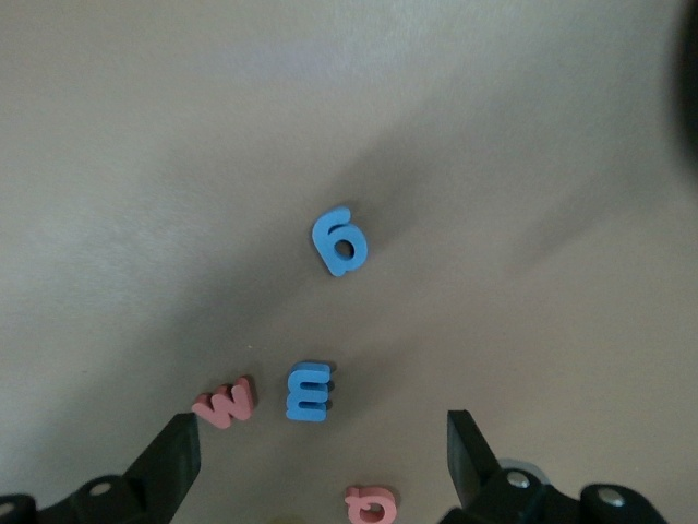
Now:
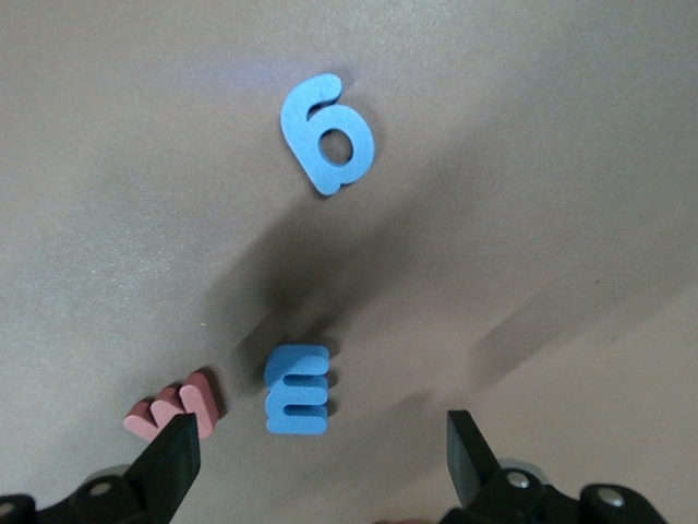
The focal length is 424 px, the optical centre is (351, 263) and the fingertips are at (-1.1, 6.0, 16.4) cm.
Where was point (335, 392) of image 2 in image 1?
[332, 394]
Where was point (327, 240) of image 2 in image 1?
[335, 301]
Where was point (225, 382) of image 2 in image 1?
[260, 384]
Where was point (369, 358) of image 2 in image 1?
[357, 374]
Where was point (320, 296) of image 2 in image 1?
[328, 333]
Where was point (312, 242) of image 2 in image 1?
[325, 302]
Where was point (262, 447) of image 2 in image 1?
[281, 428]
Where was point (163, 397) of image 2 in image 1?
[219, 392]
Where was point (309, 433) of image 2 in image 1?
[313, 421]
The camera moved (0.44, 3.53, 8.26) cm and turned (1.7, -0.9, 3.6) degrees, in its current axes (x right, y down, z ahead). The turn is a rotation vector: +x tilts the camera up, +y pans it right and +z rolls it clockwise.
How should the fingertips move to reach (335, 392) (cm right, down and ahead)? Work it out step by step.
Match in image 1: (332, 394)
Lens distortion: small
Without the rotation = (332, 394) rotated by (-1.7, 0.9, -3.6) degrees = (347, 409)
Disparity in y = 409 - 392 = 17 px
Pixels from centre = 409 - 263 = 146 px
Depth = (focal length · move down - pixels from centre · move ahead) / disparity = (424 · 3.53 - 146 · 8.26) / 17 = (1496.72 - 1205.96) / 17 = 290.76 / 17 = 17.1 cm
Right of the camera = (x - centre x) · depth / focal length = (335 - 351) · 17.1 / 424 = -0.6 cm
Down from the camera = (y - centre y) · depth / focal length = (392 - 263) · 17.1 / 424 = 5.2 cm
Offset = (right, down, depth) - fingertips = (-0.6, 5.2, 17.1) - (-1.1, 6.0, 16.4) = (0.5, -0.8, 0.7) cm
Between the fingers? maybe
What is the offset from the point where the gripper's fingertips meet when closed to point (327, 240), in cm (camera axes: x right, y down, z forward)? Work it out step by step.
Match in image 1: (335, 301)
Lens distortion: small
Without the rotation = (335, 301) rotated by (-1.7, 0.9, -3.6) degrees = (344, 314)
Disparity in y = 314 - 240 = 74 px
Pixels from centre = 314 - 263 = 51 px
Depth = (focal length · move down - pixels from centre · move ahead) / disparity = (424 · 3.53 - 51 · 8.26) / 74 = (1496.72 - 421.26) / 74 = 1075.46 / 74 = 14.5 cm
Right of the camera = (x - centre x) · depth / focal length = (327 - 351) · 14.5 / 424 = -0.8 cm
Down from the camera = (y - centre y) · depth / focal length = (240 - 263) · 14.5 / 424 = -0.8 cm
Offset = (right, down, depth) - fingertips = (-0.8, -0.8, 14.5) - (-1.1, 6.0, 16.4) = (0.3, -6.8, -1.9) cm
Between the fingers? no
